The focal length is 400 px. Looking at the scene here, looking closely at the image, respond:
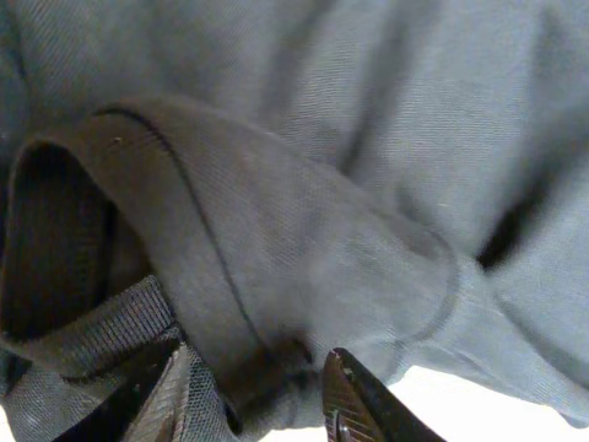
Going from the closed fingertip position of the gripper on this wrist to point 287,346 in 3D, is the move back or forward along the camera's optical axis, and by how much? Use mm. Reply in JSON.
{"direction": "forward", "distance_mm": 18}

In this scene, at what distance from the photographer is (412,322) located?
13.4 cm

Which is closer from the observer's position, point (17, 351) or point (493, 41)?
point (17, 351)

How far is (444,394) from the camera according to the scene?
19.2 centimetres

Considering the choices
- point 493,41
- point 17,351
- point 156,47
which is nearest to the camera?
point 17,351

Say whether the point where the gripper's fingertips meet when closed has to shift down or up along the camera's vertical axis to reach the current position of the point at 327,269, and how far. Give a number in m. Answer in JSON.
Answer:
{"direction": "up", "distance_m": 0.020}

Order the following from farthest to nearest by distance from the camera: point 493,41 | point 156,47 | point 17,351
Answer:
point 493,41, point 156,47, point 17,351

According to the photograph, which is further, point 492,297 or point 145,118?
point 492,297

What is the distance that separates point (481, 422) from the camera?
0.207 m

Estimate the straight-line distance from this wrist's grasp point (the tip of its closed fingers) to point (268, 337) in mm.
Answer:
15

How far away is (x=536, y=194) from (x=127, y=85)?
14.6cm

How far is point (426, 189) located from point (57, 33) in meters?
0.121

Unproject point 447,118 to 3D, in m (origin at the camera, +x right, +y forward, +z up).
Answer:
(0.052, 0.140, 0.035)

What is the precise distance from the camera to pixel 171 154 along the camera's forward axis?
0.093 metres

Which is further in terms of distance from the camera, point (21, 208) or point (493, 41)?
point (493, 41)

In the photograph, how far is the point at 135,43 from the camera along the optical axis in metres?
0.107

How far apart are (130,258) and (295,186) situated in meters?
0.048

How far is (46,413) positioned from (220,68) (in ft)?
0.350

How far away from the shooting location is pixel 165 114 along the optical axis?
95 mm

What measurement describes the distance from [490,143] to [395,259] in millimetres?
62

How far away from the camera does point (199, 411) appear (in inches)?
4.04

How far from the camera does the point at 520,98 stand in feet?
0.504

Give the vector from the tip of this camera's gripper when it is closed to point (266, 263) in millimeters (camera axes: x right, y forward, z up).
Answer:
(2, 12, 23)

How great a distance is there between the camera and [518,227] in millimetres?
155

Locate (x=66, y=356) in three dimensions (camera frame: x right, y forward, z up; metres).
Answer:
(-0.052, 0.086, -0.031)

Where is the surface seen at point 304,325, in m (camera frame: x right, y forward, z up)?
(0.003, 0.116, -0.030)

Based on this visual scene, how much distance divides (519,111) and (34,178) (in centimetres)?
16.1
